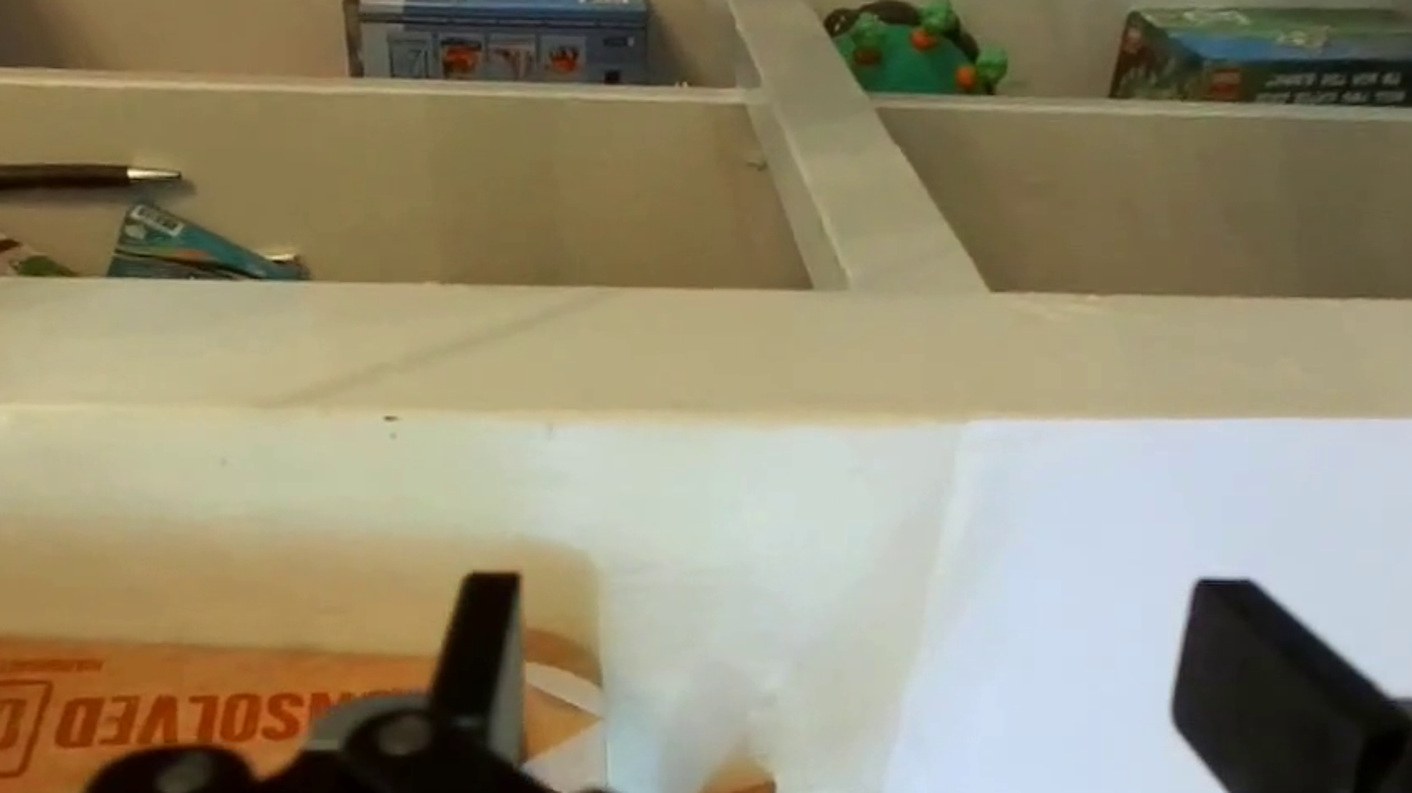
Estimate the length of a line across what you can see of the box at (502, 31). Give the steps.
Real size ≈ 19.9 cm
Edge pixels: (346, 26), (648, 36)
Size in pixels = √((648 - 346)² + (36 - 26)²) = 302 px
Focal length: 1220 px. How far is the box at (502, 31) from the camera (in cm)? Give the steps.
Distance from the camera = focal length · real size / size in pixels = 1220 · 19.9 / 302 = 80.4 cm
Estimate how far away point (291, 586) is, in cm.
29.5
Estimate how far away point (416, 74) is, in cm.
82.6
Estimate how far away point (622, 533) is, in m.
0.289
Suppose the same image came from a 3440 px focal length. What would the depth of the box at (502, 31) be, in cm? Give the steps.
Distance from the camera = focal length · real size / size in pixels = 3440 · 19.9 / 302 = 226.7 cm
